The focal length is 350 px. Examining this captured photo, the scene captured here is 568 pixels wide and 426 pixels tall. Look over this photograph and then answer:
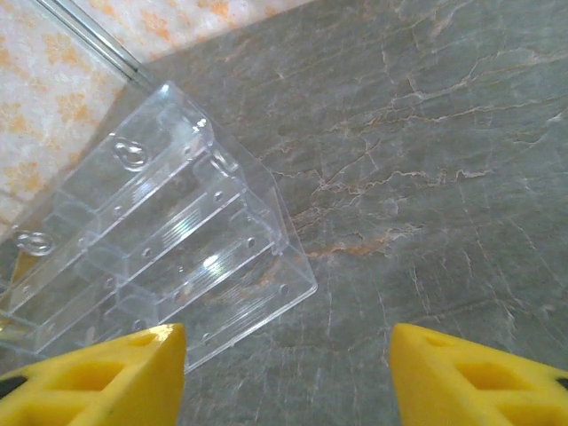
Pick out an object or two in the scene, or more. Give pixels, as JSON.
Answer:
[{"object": "clear tray", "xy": [169, 240]}]

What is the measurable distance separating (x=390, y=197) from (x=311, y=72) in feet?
0.500

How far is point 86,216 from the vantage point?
0.717 feet

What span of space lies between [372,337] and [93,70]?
26.15 inches

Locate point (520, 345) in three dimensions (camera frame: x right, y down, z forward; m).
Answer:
(0.088, 0.051, 0.130)

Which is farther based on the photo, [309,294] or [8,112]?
[8,112]

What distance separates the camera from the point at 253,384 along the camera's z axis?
0.608ft

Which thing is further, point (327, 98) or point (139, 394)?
point (327, 98)

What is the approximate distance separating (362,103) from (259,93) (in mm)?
120

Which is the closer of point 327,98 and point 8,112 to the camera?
point 327,98

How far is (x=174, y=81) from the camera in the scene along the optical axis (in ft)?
1.524

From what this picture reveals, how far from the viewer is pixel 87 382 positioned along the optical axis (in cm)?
7.2

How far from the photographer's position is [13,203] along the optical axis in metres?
0.549

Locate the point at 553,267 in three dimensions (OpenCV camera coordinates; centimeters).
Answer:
(10.5, 2.3, 13.5)

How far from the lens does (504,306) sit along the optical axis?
0.139 meters

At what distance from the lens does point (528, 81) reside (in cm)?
17.9

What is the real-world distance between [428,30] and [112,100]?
58.8cm

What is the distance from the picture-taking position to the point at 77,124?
60.2 centimetres
